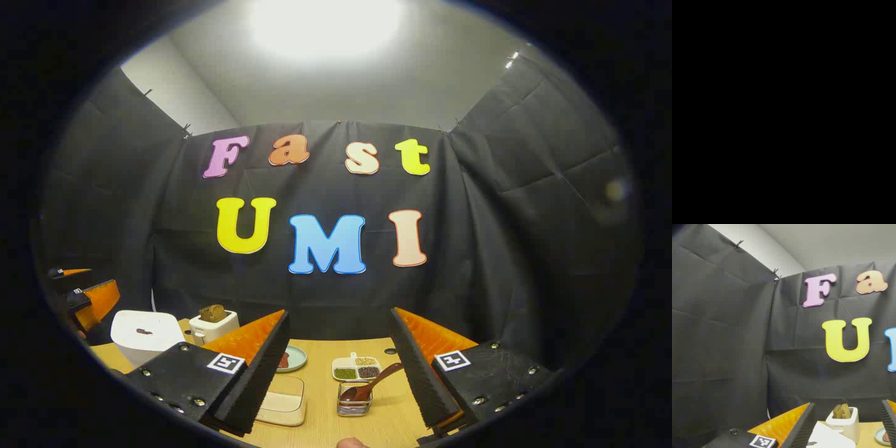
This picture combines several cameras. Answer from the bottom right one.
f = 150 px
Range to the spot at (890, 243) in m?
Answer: 1.64 metres
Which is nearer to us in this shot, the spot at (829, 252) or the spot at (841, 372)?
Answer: the spot at (841, 372)
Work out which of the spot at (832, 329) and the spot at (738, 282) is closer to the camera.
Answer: the spot at (832, 329)
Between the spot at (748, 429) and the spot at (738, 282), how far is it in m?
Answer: 1.39 metres
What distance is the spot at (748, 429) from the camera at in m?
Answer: 0.99 metres
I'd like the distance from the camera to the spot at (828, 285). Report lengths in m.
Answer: 1.23 metres
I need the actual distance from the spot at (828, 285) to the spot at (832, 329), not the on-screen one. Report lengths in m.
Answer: 0.51 metres
